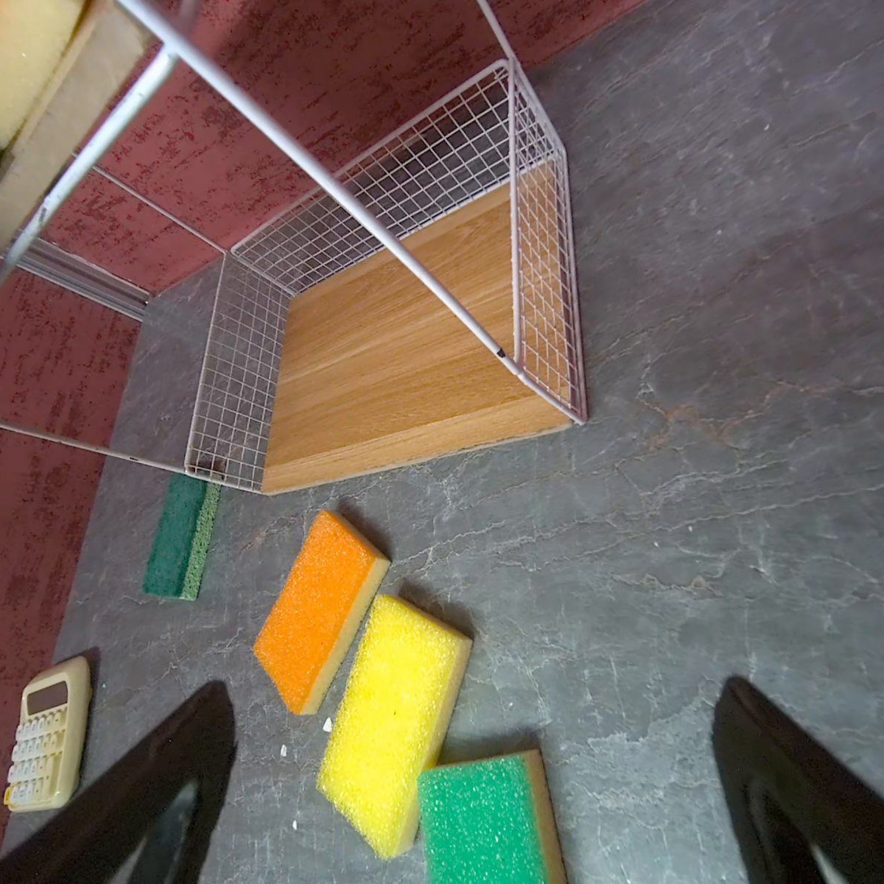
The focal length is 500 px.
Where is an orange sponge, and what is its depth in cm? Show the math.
Position in the image: (339, 569)
Endpoints: (279, 691), (357, 532)
Apparent span = √((357 − 279)² + (691 − 532)²) = 177 px
True span ≈ 12.1 cm
Distance from the camera = focal length × true span ÷ apparent span = 500 × 12.1 ÷ 177 = 34.2 cm
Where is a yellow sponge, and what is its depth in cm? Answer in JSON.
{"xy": [412, 655], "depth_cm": 29.8}
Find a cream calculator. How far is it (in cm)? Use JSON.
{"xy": [44, 768], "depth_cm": 50.6}
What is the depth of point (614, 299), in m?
0.31
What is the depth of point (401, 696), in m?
0.29
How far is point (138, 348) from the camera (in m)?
0.74
